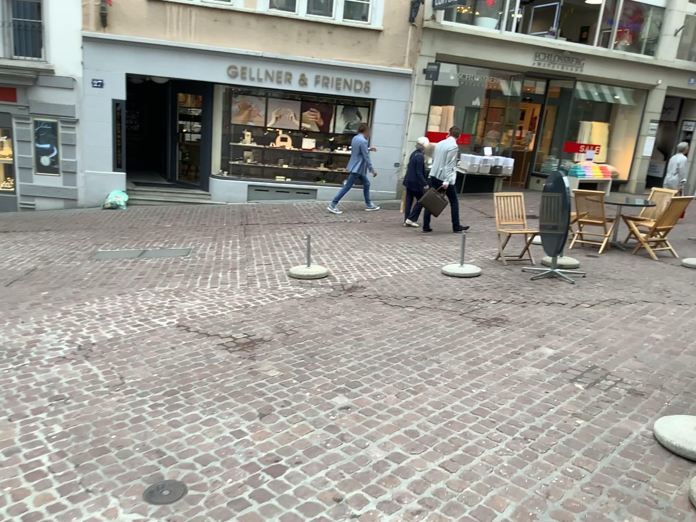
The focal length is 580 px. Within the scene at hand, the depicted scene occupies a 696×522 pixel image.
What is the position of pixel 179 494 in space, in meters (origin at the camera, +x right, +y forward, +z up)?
(-0.70, 2.50, -1.01)

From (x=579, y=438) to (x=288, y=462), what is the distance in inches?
60.2

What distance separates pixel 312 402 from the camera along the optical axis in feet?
11.2

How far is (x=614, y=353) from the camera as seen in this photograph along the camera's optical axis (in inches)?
170

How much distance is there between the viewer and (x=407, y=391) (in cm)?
357

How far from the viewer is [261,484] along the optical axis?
2.58 m

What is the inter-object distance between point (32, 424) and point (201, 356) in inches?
49.8

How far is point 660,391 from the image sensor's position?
12.0ft

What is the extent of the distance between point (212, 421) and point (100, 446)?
570mm

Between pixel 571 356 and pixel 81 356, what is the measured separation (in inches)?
140

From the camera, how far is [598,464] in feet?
9.11

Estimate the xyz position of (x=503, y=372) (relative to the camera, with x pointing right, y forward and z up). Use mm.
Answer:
(1087, 3904, -752)

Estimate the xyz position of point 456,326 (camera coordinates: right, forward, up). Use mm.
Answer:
(969, 4887, -550)

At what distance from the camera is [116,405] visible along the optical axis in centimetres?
336

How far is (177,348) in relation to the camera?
4.34 meters

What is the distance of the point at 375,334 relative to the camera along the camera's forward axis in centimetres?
465

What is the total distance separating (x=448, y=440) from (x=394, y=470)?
42cm
